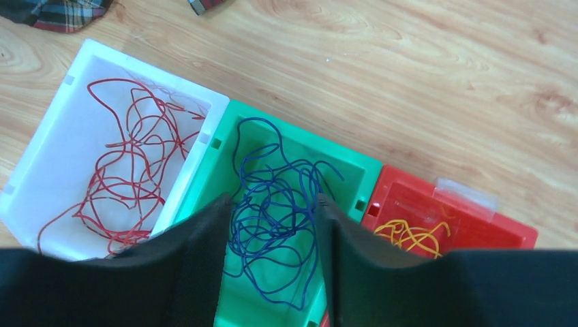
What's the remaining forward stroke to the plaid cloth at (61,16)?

21.0 cm more.

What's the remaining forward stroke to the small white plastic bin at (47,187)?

5.0 cm more.

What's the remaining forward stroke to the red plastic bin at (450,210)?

3.4 cm more.

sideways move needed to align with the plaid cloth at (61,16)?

21.6 cm left, roughly.

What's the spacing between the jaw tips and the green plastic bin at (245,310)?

About 15.6 cm.

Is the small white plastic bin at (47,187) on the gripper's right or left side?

Left, that's it.

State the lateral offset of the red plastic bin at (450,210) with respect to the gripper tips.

That's 13.1 cm right.

